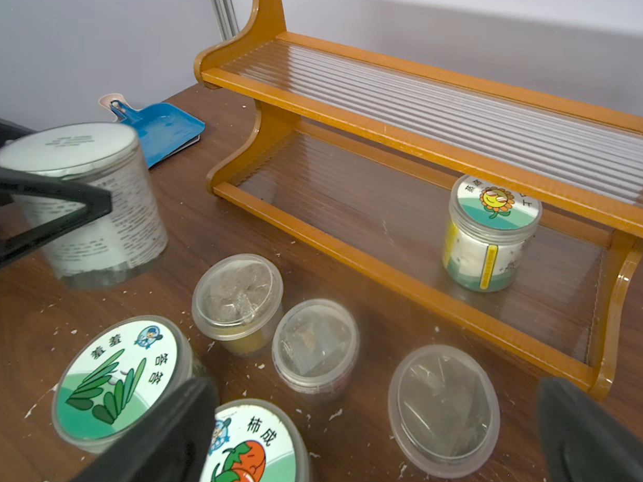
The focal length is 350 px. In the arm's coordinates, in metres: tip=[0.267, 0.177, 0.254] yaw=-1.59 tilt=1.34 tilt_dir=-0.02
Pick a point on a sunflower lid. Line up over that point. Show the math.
Sunflower lid: at (491, 232)
Spot straight below the gripper: below the image
Gap right in the image ≈ 0.115 m
Gap up in the image ≈ 0.186 m
Image right, in the arm's axes = (cos(yaw), sin(yaw)) = (cos(-1.59), sin(-1.59)) = (-0.019, -1.000)
Image up, in the arm's axes = (-sin(yaw), cos(yaw)) = (1.000, -0.019)
Move = gap right * image right + gap up * image up = 0.115 * (-0.019, -1.000) + 0.186 * (1.000, -0.019) = (0.184, -0.119) m
Goal = tip + move = (0.267, 0.177) + (0.184, -0.119) = (0.451, 0.058) m
Distance to move = sqrt(0.184^2 + (-0.119)^2) = 0.219 m
Already lined up (within 0.02 m)? 0.219 >= 0.02, so no
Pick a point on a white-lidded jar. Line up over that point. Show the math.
White-lidded jar: at (126, 235)
Spot straight below the gripper: below the image
Gap right in the image ≈ -0.189 m
Gap up in the image ≈ 0.156 m
Image right, in the arm's axes = (cos(yaw), sin(yaw)) = (cos(-1.59), sin(-1.59)) = (-0.019, -1.000)
Image up, in the arm's axes = (-sin(yaw), cos(yaw)) = (1.000, -0.019)
Move = gap right * image right + gap up * image up = -0.189 * (-0.019, -1.000) + 0.156 * (1.000, -0.019) = (0.160, 0.186) m
Goal = tip + move = (0.267, 0.177) + (0.160, 0.186) = (0.427, 0.363) m
Distance to move = sqrt(0.160^2 + 0.186^2) = 0.245 m
Already lined up (within 0.02 m)? 0.245 >= 0.02, so no
